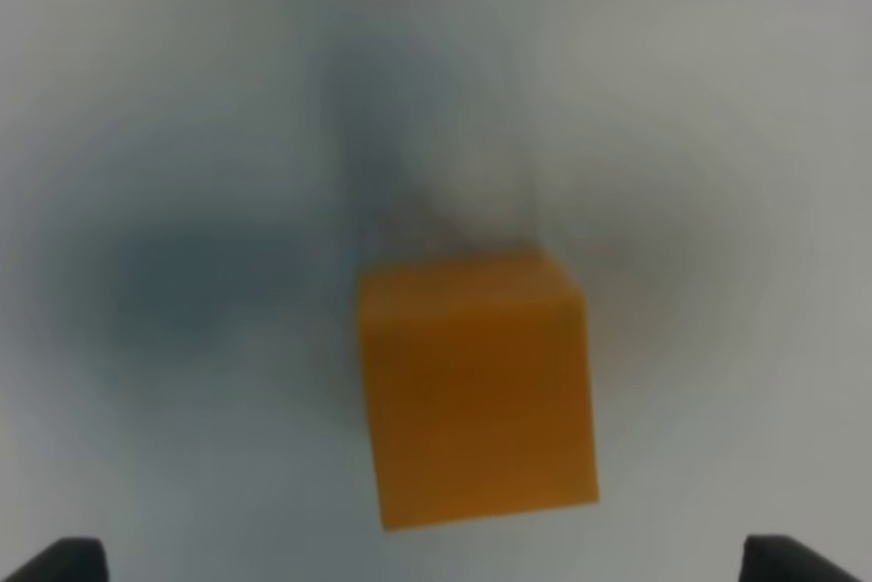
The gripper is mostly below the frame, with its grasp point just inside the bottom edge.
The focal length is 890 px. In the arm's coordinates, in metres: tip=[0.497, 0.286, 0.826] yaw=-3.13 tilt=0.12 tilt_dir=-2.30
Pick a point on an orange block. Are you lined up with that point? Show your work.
Orange block: at (477, 376)
Spot straight below the gripper: (409, 450)
Gap right in the picture: about 0.012 m
Gap up in the picture: about 0.014 m
Picture right, in the arm's axes = (cos(yaw), sin(yaw)) = (cos(-3.13), sin(-3.13)) = (-1.000, -0.012)
Picture up, in the arm's axes = (-sin(yaw), cos(yaw)) = (0.012, -1.000)
Move = gap right * picture right + gap up * picture up = 0.012 * (-1.000, -0.012) + 0.014 * (0.012, -1.000) = (-0.012, -0.014) m
Goal = tip + move = (0.497, 0.286) + (-0.012, -0.014) = (0.485, 0.272) m
Length of the move = sqrt((-0.012)^2 + (-0.014)^2) = 0.018 m
Lined up (within 0.02 m)? 0.018 < 0.02, so yes
